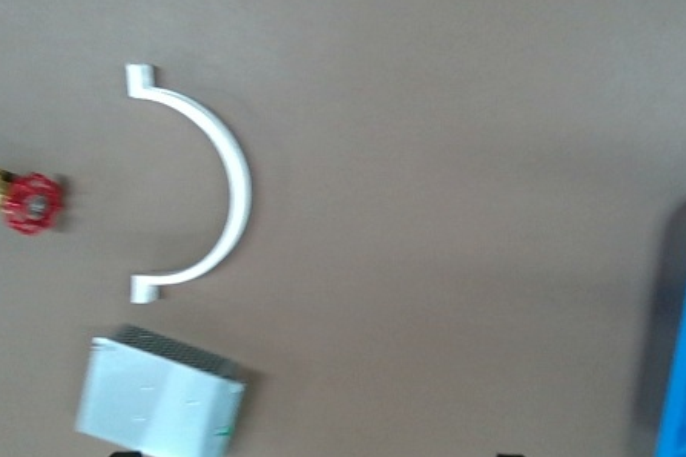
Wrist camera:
Question: Is the width of the red valve handle @ column 32, row 204 shorter than 3 inches?
Answer: yes

Question: relative to the red valve handle @ column 32, row 204, is the perforated metal box @ column 161, row 396 left or right in the picture?
Answer: right

Question: Find the white curved clip @ column 145, row 286 in the image. Is the red valve handle @ column 32, row 204 to the right or left of it?
Answer: left

Question: Assuming the white curved clip @ column 145, row 286 stays put, should the perforated metal box @ column 161, row 396 be carried down or up in the picture to reach it?
Answer: up

Question: Relative to the white curved clip @ column 145, row 286, is the red valve handle @ column 32, row 204 up or down in the image?
Answer: up

